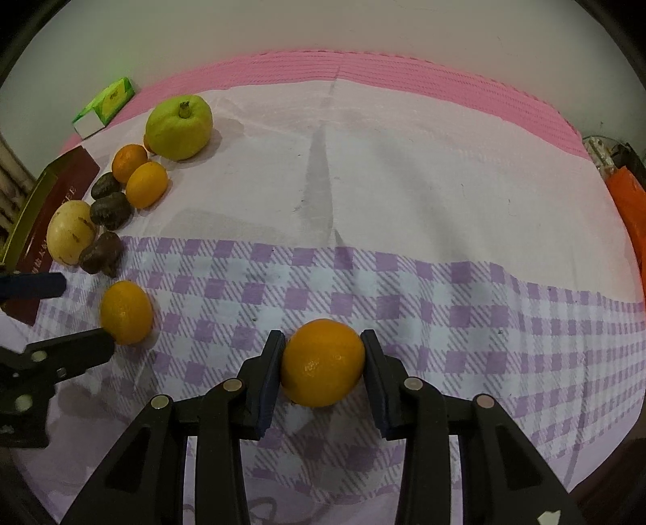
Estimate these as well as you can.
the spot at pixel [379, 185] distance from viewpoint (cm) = 16.0
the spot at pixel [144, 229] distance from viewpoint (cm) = 16.0
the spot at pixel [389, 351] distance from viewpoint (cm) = 12.1
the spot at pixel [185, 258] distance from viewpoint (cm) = 14.7
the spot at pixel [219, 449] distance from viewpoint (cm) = 4.9
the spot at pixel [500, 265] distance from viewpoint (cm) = 13.1
